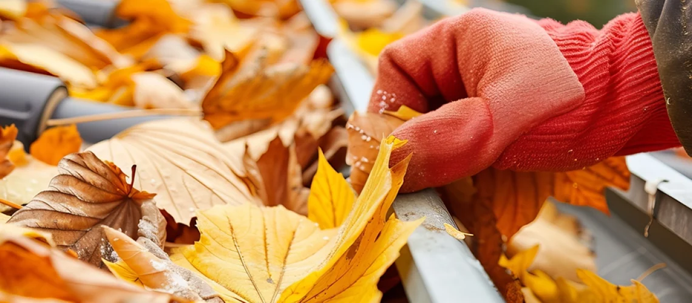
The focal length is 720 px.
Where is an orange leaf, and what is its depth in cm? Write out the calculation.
Pixel: (542, 185)
Endpoints: (478, 201), (629, 176)
Span in pixels = sqrt((629 - 478)^2 + (201 - 176)^2) = 153 px
Actual span: about 10.5 cm
Depth = focal length * actual span / span in pixels = 720 * 10.5 / 153 = 49.4 cm
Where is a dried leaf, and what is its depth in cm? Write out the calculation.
Pixel: (178, 165)
Endpoints: (99, 142), (255, 200)
Span in pixels = sqrt((255 - 99)^2 + (200 - 142)^2) = 166 px
Actual span: about 11.5 cm
Depth = focal length * actual span / span in pixels = 720 * 11.5 / 166 = 49.9 cm
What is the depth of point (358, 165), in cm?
44.5
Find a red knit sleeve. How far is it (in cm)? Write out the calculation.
Pixel: (604, 104)
Endpoints: (553, 169), (646, 31)
Span in pixels = sqrt((646 - 553)^2 + (169 - 31)^2) = 166 px
Actual span: about 9.6 cm
Depth = focal length * actual span / span in pixels = 720 * 9.6 / 166 = 41.6 cm
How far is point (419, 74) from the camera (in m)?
0.455
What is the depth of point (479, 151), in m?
0.414
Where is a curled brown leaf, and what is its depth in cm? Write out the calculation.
Pixel: (88, 207)
Endpoints: (13, 215), (153, 205)
Span in pixels = sqrt((153 - 13)^2 + (215 - 205)^2) = 140 px
Actual span: about 7.8 cm
Depth = focal length * actual span / span in pixels = 720 * 7.8 / 140 = 40.1 cm
